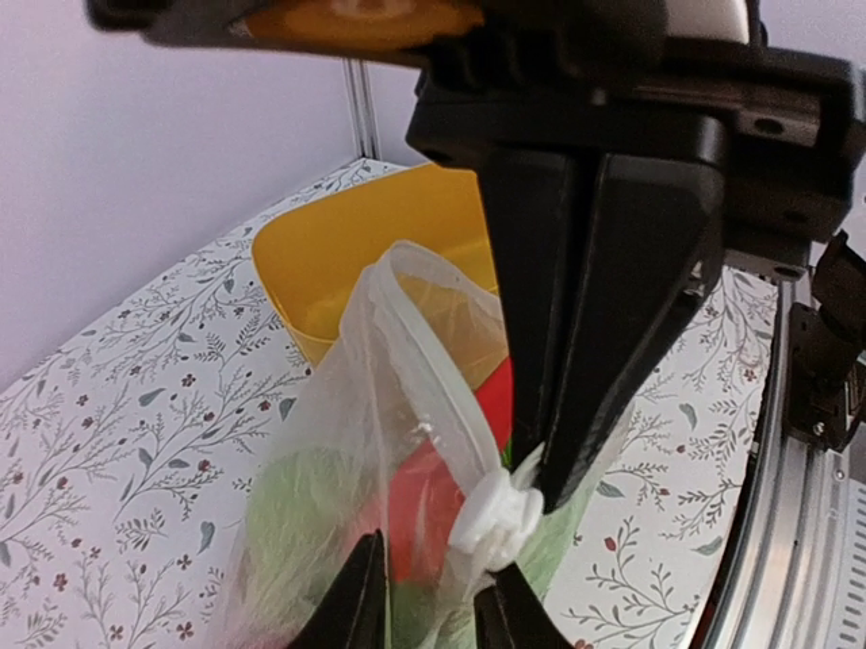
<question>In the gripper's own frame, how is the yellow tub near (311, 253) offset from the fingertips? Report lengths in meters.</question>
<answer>left by 0.117 m, down by 0.045 m, forward by 0.364 m</answer>
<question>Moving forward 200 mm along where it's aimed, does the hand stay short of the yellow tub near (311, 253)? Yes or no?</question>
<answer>yes</answer>
